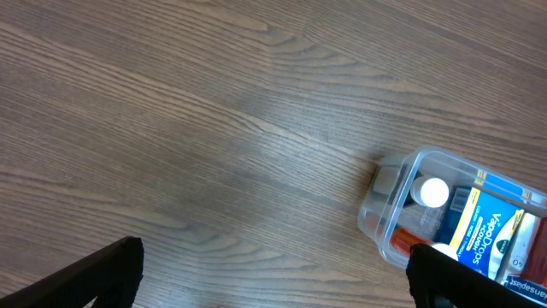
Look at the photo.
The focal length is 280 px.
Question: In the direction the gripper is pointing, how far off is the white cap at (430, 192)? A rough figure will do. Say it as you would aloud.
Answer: One hundred fifty-seven millimetres

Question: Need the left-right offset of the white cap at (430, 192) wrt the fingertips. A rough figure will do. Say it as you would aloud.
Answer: Right one hundred fifty-four millimetres

